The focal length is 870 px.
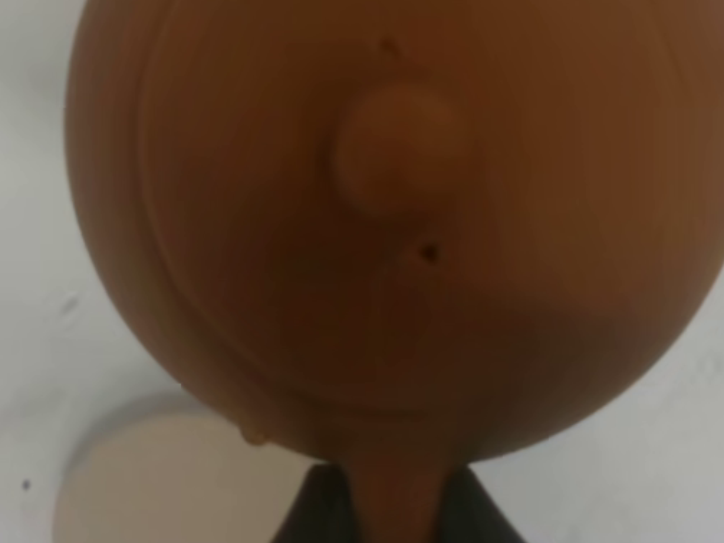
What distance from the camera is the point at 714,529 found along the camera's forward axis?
11.15 inches

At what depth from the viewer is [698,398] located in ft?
0.872

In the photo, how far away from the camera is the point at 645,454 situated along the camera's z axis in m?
0.275

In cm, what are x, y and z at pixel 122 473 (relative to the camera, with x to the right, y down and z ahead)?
(-7.3, 6.2, 26.9)

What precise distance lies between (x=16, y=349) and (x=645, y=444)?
195 mm

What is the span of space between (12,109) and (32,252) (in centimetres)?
4.1

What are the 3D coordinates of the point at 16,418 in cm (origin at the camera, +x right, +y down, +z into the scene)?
(-10.7, 4.5, 27.2)

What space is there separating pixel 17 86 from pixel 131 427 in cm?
10.4

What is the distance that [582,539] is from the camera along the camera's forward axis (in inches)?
11.34

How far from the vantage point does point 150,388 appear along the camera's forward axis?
0.261 metres

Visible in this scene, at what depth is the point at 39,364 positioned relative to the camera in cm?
26.7

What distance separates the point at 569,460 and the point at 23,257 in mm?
179

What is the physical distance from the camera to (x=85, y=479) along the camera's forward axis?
27.2 centimetres

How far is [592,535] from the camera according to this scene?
0.287 m

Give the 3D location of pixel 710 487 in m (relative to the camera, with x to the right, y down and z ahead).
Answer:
(0.109, 0.068, 0.277)

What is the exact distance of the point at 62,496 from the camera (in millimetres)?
276
